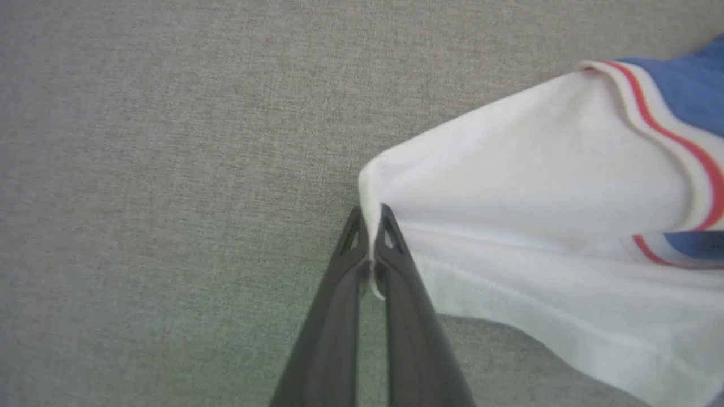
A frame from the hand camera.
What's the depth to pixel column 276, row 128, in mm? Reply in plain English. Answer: Approximately 120mm.
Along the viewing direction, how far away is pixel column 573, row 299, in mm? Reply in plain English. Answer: Maybe 106mm.
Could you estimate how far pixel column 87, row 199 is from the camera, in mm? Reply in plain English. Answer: Depth: 116mm.
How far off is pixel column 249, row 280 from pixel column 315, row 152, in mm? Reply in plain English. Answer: They're about 58mm apart.
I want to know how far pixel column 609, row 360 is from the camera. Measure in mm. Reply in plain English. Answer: Somewhere near 107mm.
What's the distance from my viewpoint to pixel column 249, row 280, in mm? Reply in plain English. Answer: Depth: 110mm.
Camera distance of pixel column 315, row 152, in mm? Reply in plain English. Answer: It's 118mm away.
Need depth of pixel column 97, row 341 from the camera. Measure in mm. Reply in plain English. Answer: Looks like 107mm.
